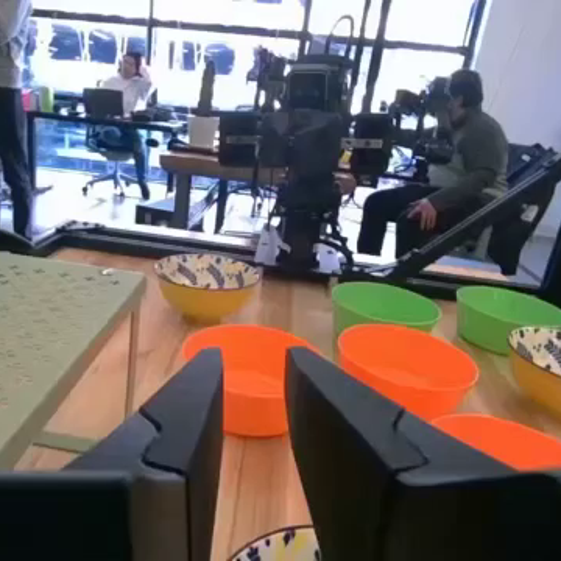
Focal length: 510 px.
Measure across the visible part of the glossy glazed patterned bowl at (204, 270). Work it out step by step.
True span ≈ 10.2 cm
Edge pixels: (161, 288), (254, 288)
Span in the image = 254 − 161 = 93 px
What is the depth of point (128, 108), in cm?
396.9
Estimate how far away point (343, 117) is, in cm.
55.3
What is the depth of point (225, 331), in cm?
46.4
